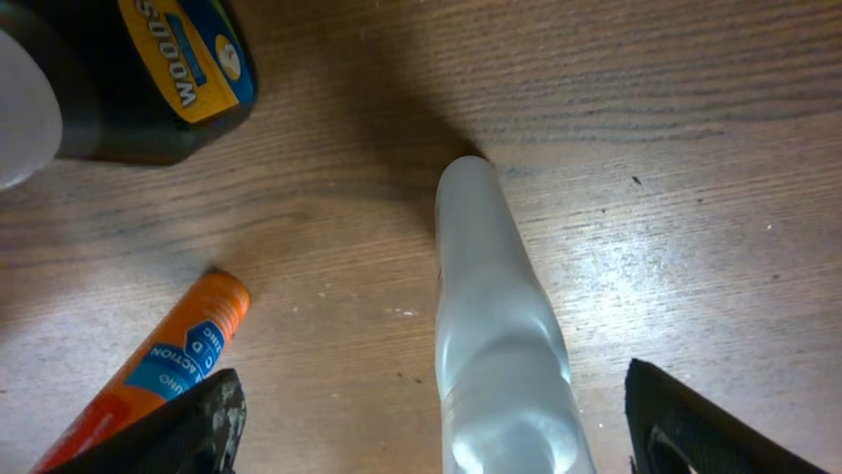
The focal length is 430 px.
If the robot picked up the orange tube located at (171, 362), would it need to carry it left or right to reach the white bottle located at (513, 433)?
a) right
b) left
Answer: a
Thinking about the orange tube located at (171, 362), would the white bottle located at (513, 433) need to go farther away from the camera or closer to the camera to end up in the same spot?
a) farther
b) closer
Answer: a
